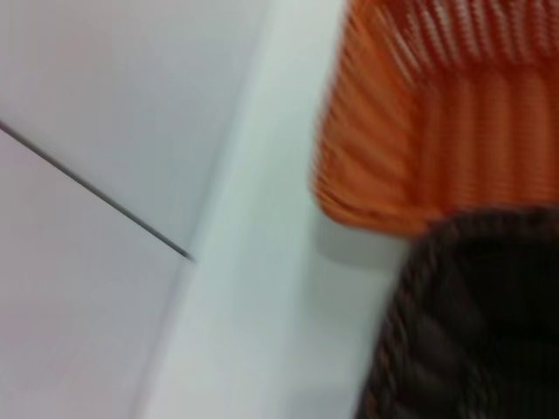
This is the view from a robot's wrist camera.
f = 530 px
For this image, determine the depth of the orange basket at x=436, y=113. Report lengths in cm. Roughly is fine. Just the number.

41

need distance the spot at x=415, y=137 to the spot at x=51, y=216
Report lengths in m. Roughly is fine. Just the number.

0.27

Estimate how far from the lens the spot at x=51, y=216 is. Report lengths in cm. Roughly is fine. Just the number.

34

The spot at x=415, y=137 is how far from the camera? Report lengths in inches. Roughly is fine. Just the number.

16

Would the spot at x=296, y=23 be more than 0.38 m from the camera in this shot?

yep

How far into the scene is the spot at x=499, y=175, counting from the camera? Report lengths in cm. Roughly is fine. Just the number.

37

